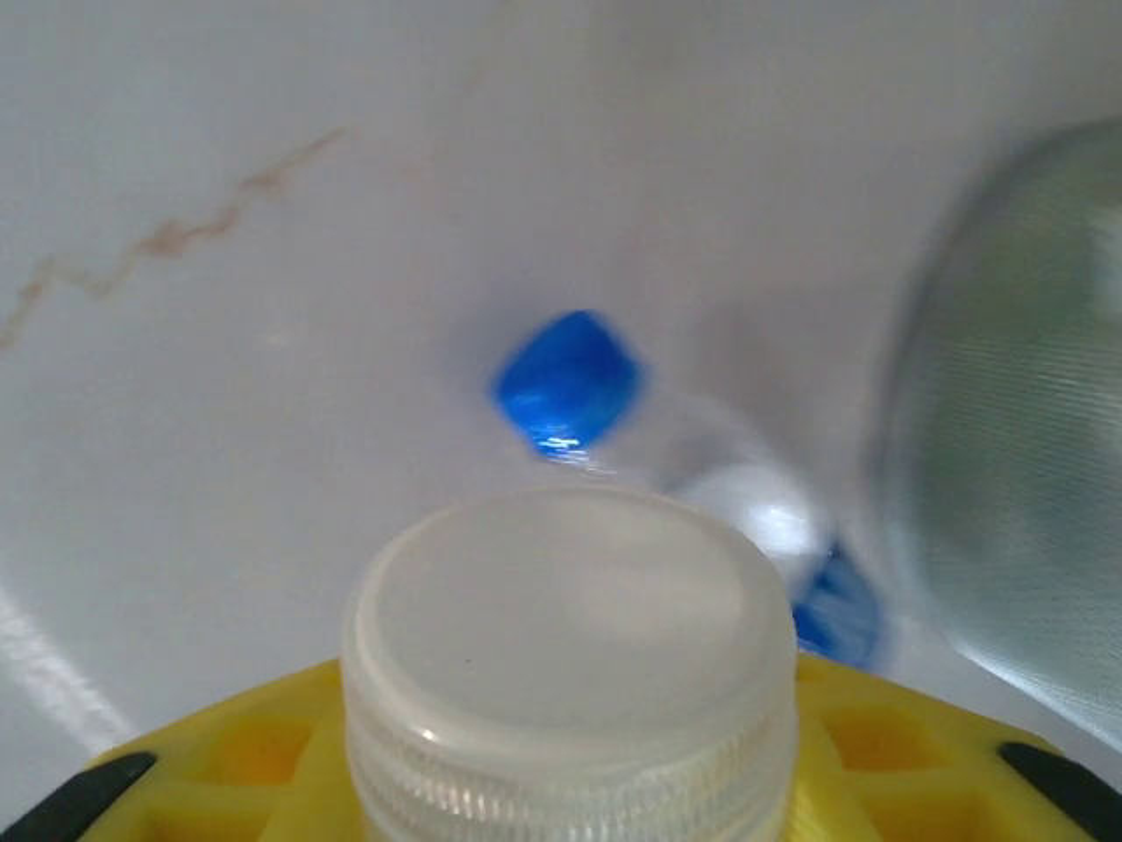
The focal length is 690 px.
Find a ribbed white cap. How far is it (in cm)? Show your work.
Location: (570, 656)
Edge pixels: (342, 664), (793, 664)
Size in pixels = 793 − 342 = 451 px
True size ≈ 4.3 cm
Depth = focal length × true size / size in pixels = 690 × 4.3 / 451 = 6.6 cm
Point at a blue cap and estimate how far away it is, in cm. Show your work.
Location: (570, 381)
Edge pixels: (519, 431), (618, 339)
Size in pixels = √((618 − 519)² + (431 − 339)²) = 135 px
True size ≈ 2.8 cm
Depth = focal length × true size / size in pixels = 690 × 2.8 / 135 = 14.3 cm
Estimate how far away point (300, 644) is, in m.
0.166
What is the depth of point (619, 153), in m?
0.173
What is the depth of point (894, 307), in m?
0.227
